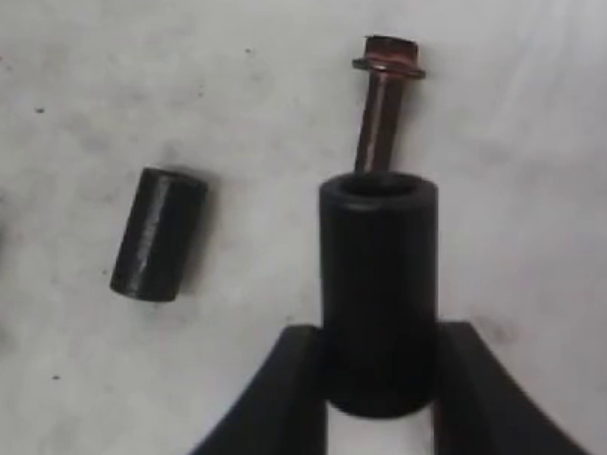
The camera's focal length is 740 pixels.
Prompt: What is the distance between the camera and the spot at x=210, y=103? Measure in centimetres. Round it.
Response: 21

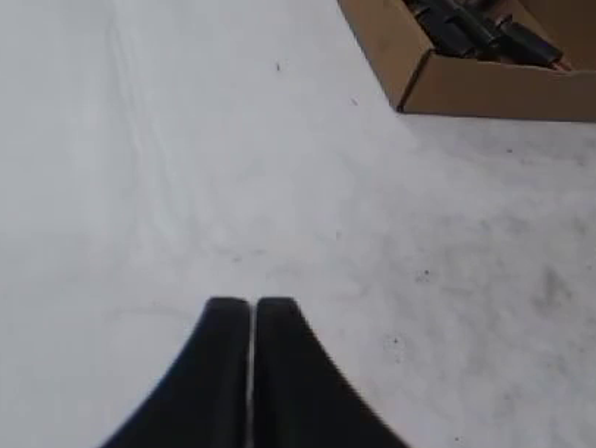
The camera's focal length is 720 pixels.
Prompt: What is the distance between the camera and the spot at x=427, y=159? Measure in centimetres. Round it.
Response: 36

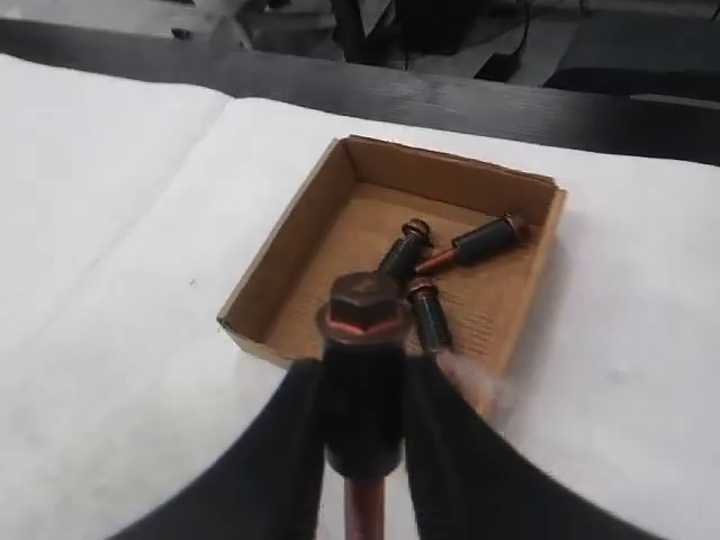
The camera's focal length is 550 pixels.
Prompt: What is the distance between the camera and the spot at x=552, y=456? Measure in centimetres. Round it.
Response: 27

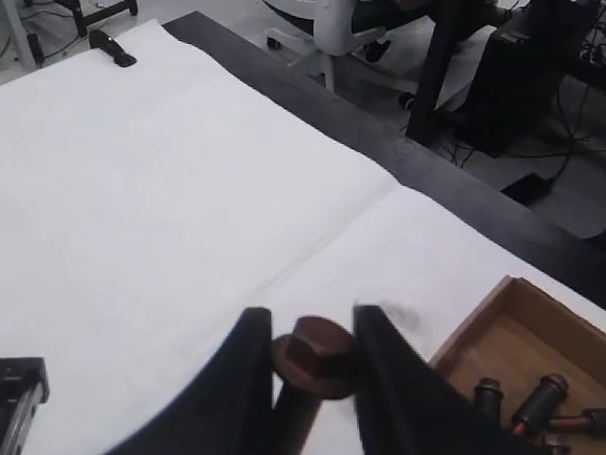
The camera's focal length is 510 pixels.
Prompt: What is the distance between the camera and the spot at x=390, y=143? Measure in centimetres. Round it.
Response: 58

